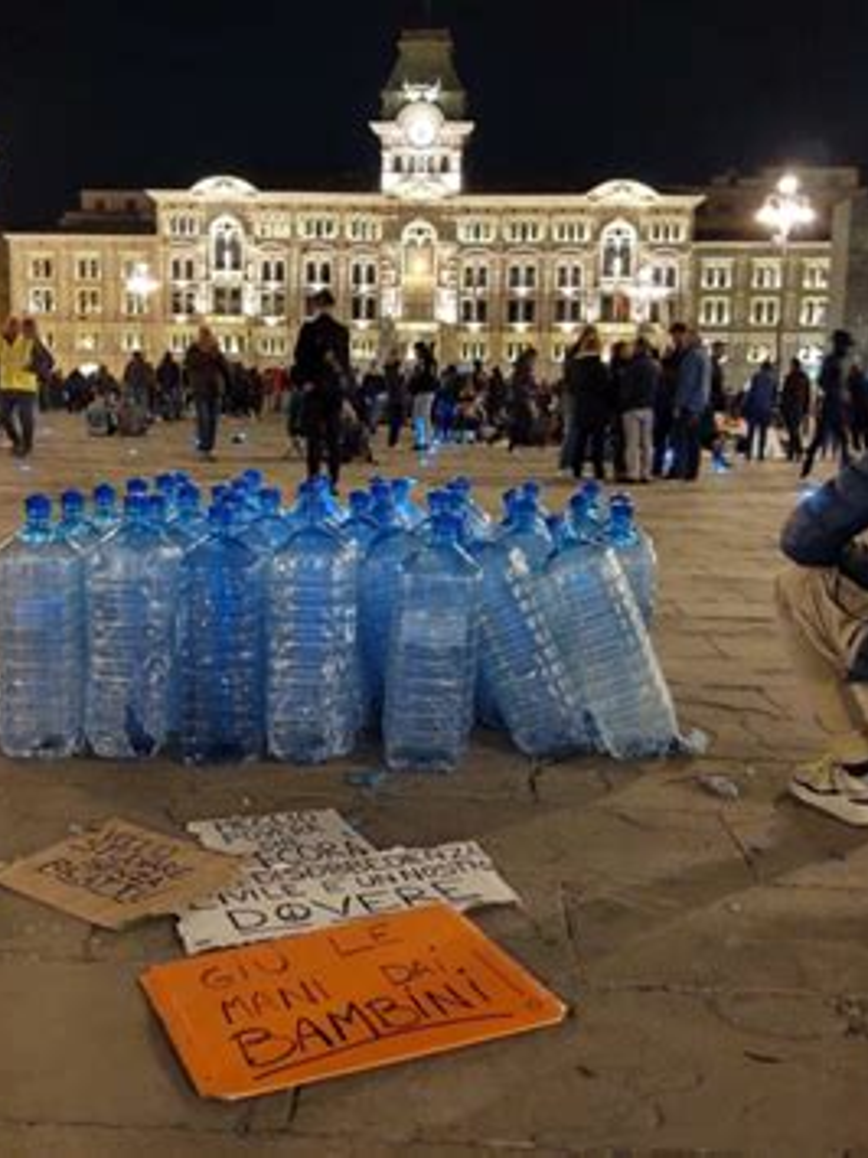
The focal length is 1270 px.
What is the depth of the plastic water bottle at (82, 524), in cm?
398.0
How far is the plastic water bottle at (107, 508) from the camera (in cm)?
404.5
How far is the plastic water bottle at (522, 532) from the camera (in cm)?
418.6
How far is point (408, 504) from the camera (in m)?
4.562
